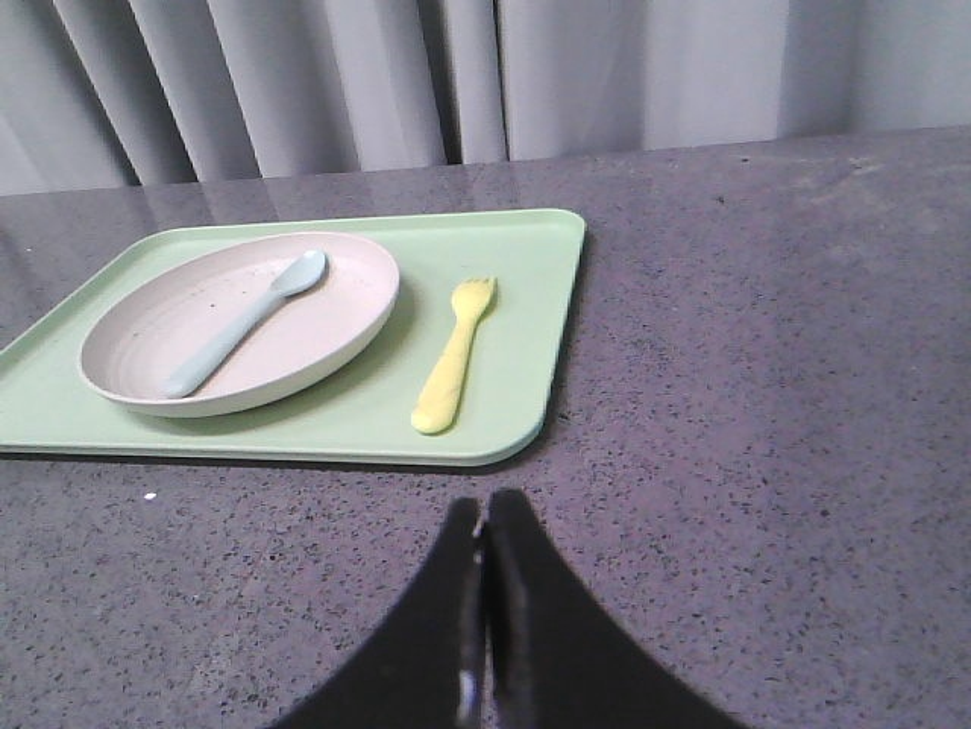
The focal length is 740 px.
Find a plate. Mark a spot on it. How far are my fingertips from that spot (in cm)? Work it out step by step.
Where the fingertips would meet: pixel (500, 552), depth ≈ 11.7 cm
Plate: pixel (149, 333), depth ≈ 49.3 cm
Forward = object depth - fingertip depth = 49.3 - 11.7 = 37.6 cm
Right of the fingertips ≈ -22.0 cm
Down from the fingertips ≈ -4.1 cm
Total distance = √(forward² + right² + down²) = √(37.6² + (-22.0)² + (-4.1)²) = 43.8 cm
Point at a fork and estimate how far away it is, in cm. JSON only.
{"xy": [436, 409], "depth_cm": 38.4}
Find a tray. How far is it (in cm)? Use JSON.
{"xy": [352, 416], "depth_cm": 40.0}
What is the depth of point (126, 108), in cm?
76.1
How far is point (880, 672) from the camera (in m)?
0.25
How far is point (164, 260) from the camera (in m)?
0.61
